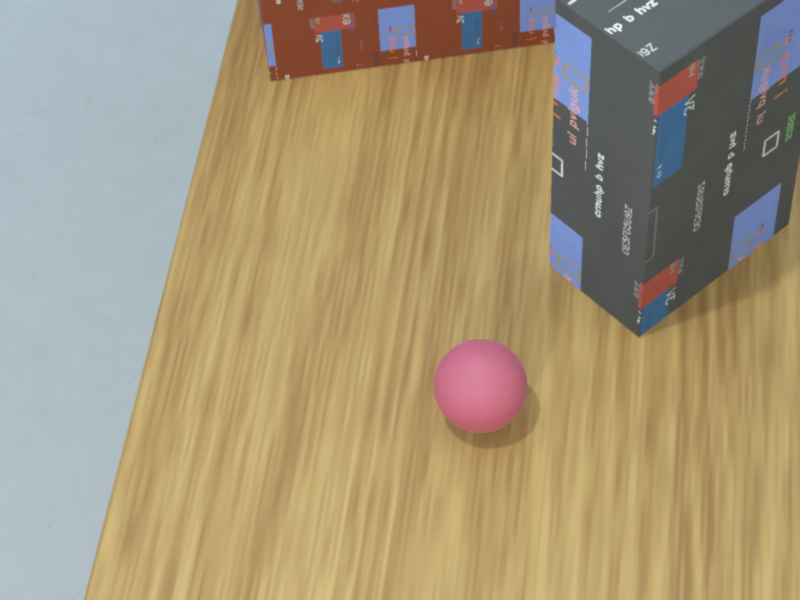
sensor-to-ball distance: 83.2 cm
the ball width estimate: 3.8 cm
